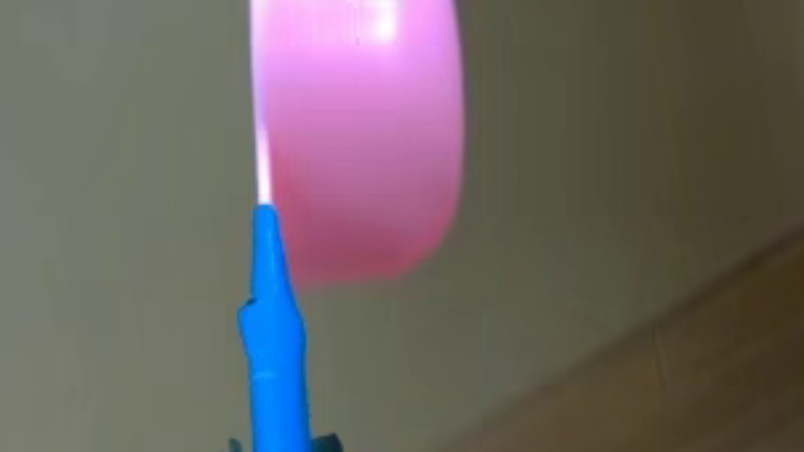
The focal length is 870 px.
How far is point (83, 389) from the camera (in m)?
0.568
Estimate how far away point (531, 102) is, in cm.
60.6
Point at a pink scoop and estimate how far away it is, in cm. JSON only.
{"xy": [355, 27], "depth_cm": 12.9}
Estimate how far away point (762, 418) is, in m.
0.584
